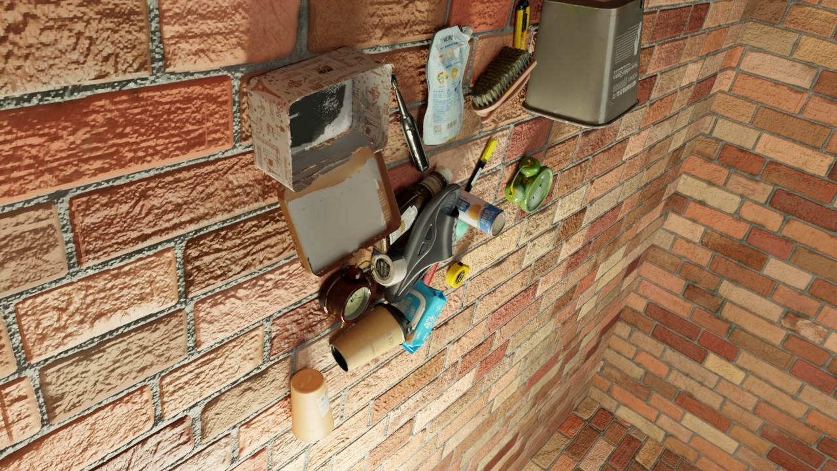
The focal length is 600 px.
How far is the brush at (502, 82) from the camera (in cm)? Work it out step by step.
Edges: (528, 52), (474, 112)
True span parallel to the image plane ≈ 14.6 cm
Span in pixels = sqrt((528 - 474)^2 + (112 - 52)^2) = 81 px
Depth = focal length * true span / span in pixels = 600 * 14.6 / 81 = 108.1 cm
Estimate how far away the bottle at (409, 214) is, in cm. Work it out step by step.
Edges: (445, 167), (374, 249)
True span parallel to the image plane ≈ 19.2 cm
Span in pixels = sqrt((445 - 374)^2 + (249 - 167)^2) = 108 px
Depth = focal length * true span / span in pixels = 600 * 19.2 / 108 = 106.7 cm
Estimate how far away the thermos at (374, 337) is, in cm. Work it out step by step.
Edges: (332, 354), (405, 316)
True span parallel to the image plane ≈ 15.3 cm
Span in pixels = sqrt((405 - 332)^2 + (354 - 316)^2) = 82 px
Depth = focal length * true span / span in pixels = 600 * 15.3 / 82 = 112.0 cm
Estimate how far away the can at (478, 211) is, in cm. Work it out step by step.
Edges: (456, 203), (503, 226)
True span parallel to the image plane ≈ 10.0 cm
Span in pixels = sqrt((503 - 456)^2 + (226 - 203)^2) = 52 px
Depth = focal length * true span / span in pixels = 600 * 10.0 / 52 = 115.4 cm
